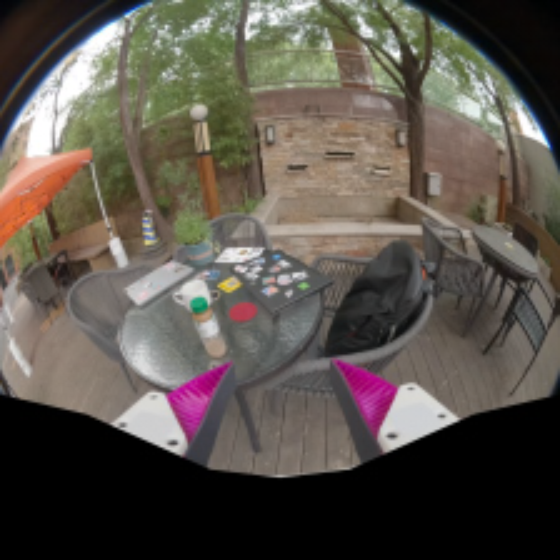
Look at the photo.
Would you say the red cap at (243, 313) or the spot at pixel (163, 231) is farther from the camera?
A: the spot at pixel (163, 231) B: the red cap at (243, 313)

A

Between the black bag at (376, 296) and the stone wall at (338, 156), what's closest to the camera?
A: the black bag B: the stone wall

A

How far off is the stone wall at (338, 156) from the black bag at (376, 296)?
A: 3.16 m B: 5.55 m

A

Let me know whether the spot at pixel (398, 178) is farther from the camera than 8 m.
A: No B: Yes

A

Between the spot at pixel (213, 116) and the spot at pixel (336, 158), which is nearer the lens?
A: the spot at pixel (213, 116) B: the spot at pixel (336, 158)

A

The spot at pixel (393, 171) — depth?
A: 3.00 m B: 4.80 m

A

